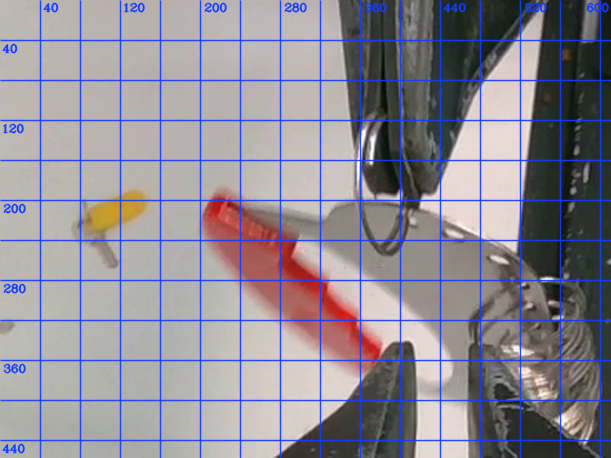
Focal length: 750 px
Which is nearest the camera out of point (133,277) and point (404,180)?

point (404,180)

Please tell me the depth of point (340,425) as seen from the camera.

0.10 m

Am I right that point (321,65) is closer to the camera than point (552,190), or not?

no

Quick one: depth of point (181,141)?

0.63 m

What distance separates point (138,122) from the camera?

0.64 m

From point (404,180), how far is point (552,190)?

0.44 m

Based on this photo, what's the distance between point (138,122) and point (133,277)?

0.14 m

